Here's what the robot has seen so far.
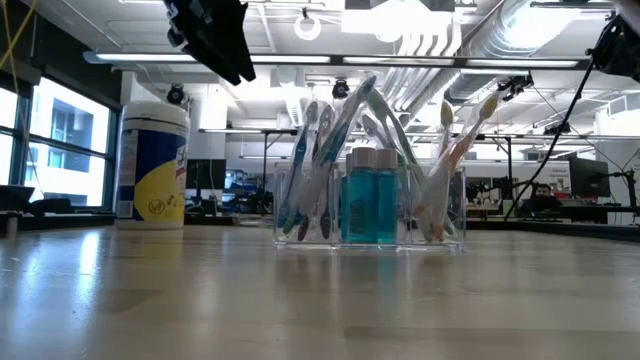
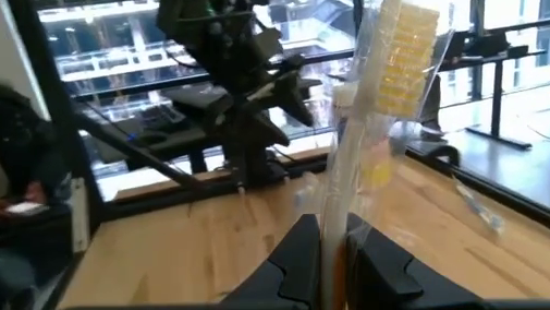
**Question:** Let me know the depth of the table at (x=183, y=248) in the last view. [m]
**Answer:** 0.62 meters

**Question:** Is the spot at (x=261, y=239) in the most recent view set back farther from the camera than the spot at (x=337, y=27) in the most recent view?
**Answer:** no

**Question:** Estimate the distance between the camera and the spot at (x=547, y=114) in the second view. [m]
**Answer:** 3.52 meters

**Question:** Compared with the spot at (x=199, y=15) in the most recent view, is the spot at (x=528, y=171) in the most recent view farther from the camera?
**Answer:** yes

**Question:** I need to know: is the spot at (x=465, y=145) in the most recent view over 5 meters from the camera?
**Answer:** no

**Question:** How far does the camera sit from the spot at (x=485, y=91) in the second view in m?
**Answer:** 3.65 meters

